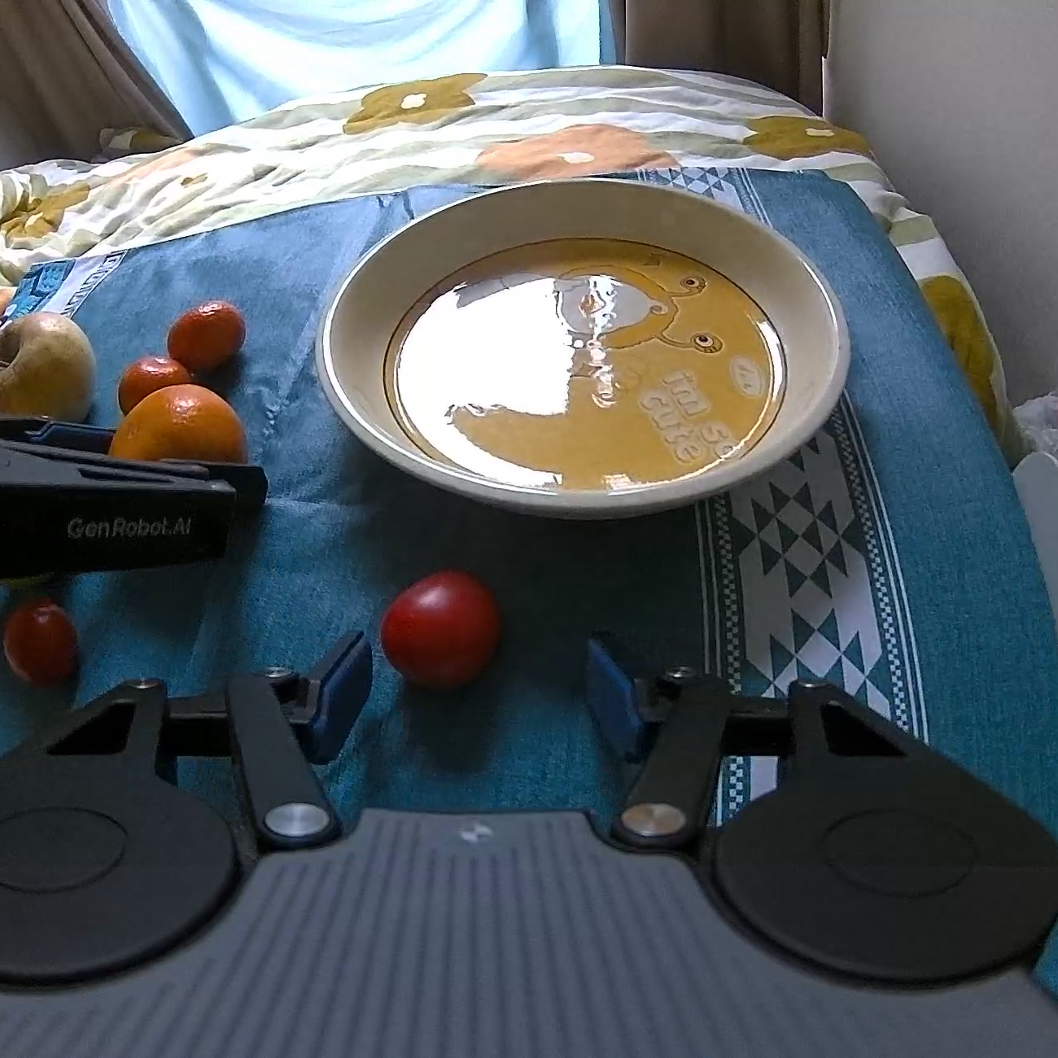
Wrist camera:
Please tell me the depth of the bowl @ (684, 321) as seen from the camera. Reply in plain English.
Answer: Depth: 0.238 metres.
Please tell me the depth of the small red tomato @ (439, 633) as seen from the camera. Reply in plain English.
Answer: Depth: 0.156 metres.
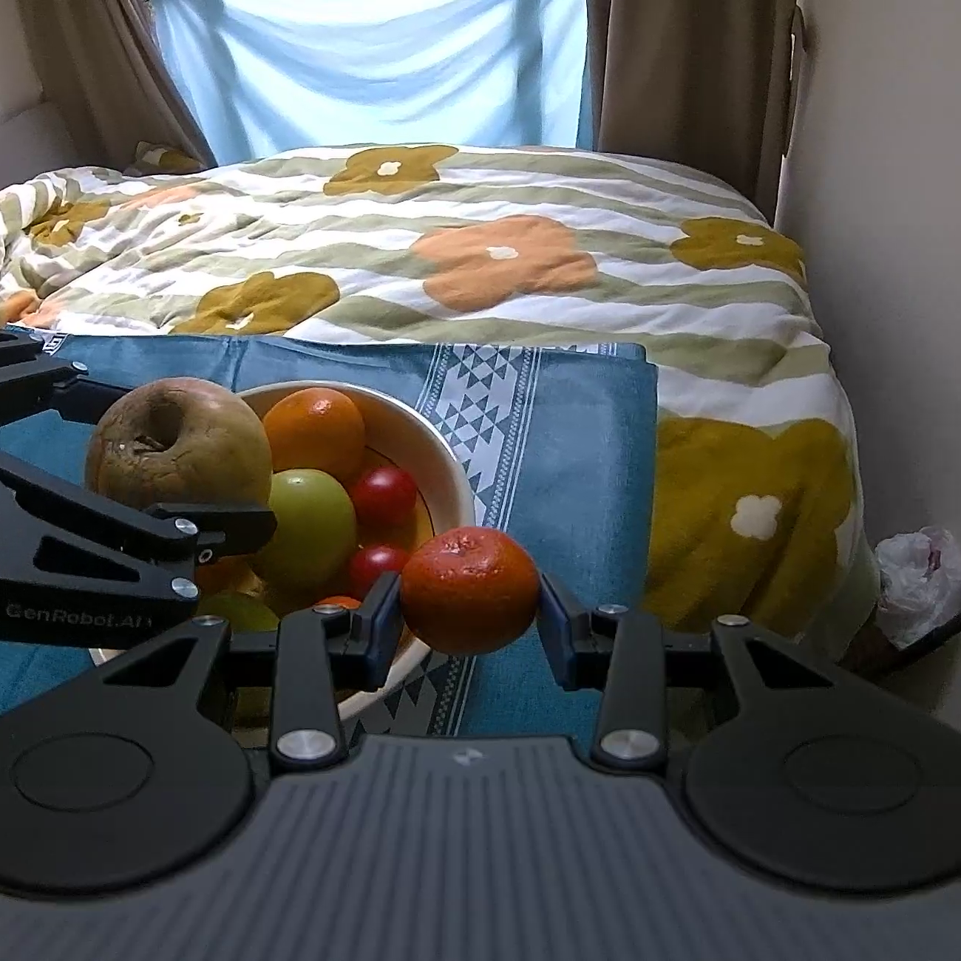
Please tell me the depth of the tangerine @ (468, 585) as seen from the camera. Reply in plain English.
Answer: Depth: 0.125 metres.
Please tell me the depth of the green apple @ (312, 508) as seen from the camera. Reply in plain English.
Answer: Depth: 0.225 metres.
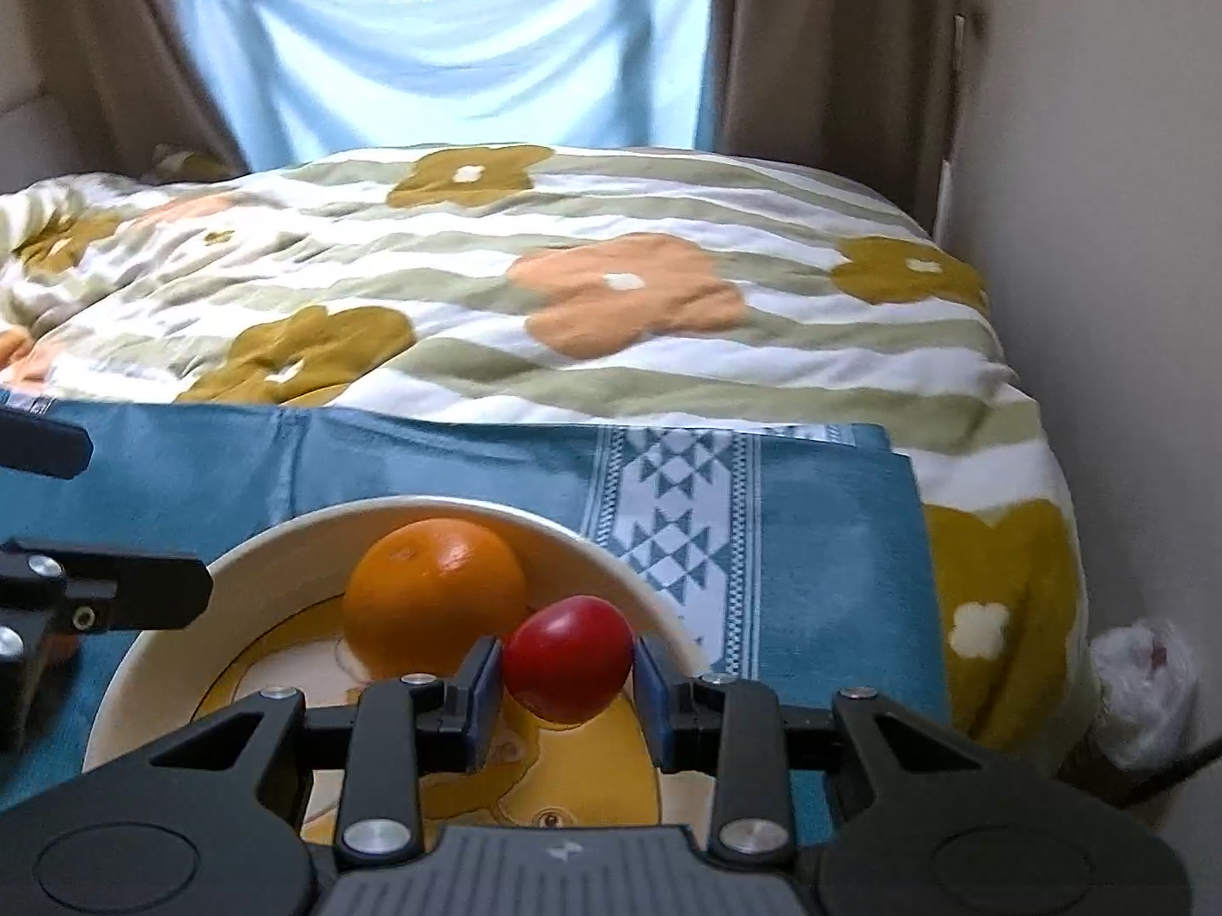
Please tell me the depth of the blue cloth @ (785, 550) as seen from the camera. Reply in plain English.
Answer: Depth: 0.238 metres.
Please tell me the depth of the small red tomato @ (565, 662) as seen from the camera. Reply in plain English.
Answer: Depth: 0.135 metres.
